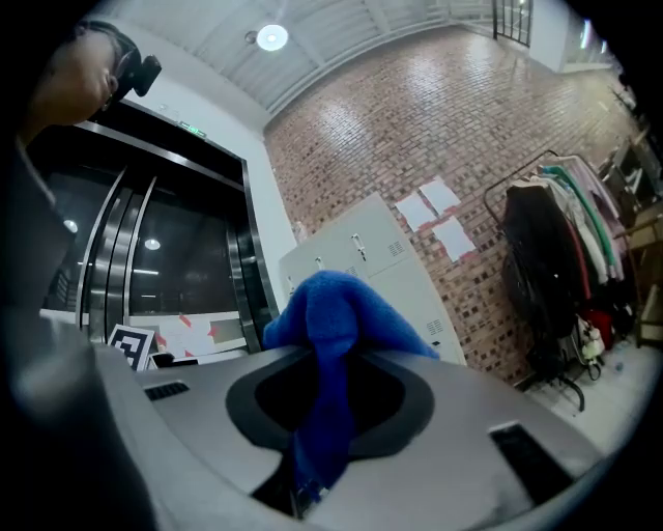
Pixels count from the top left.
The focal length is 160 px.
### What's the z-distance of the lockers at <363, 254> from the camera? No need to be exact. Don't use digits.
eight hundred eighty millimetres

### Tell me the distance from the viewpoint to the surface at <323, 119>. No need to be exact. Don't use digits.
one thousand seven hundred ninety-eight millimetres

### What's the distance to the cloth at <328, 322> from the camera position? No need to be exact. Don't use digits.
eighty-five millimetres

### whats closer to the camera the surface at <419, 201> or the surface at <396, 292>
the surface at <396, 292>

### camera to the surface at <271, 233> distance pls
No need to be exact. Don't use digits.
one thousand four hundred sixty-five millimetres

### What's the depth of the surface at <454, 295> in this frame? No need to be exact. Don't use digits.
nine hundred thirty-four millimetres

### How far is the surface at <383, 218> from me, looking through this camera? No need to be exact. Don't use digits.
eight hundred forty-three millimetres

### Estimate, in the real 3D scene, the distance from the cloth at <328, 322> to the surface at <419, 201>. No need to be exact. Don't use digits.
one thousand three hundred sixty millimetres

